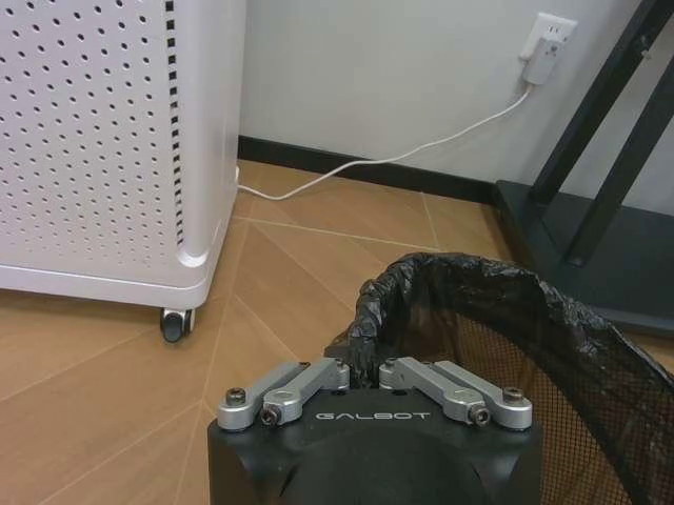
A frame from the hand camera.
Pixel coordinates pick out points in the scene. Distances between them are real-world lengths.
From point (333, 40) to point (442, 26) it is twenty-two centimetres.
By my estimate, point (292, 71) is eighty-eight centimetres from the camera.
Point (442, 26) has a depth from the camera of eighty-two centimetres.
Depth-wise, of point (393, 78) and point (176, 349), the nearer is point (176, 349).
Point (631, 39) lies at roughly seventy-one centimetres from the camera.
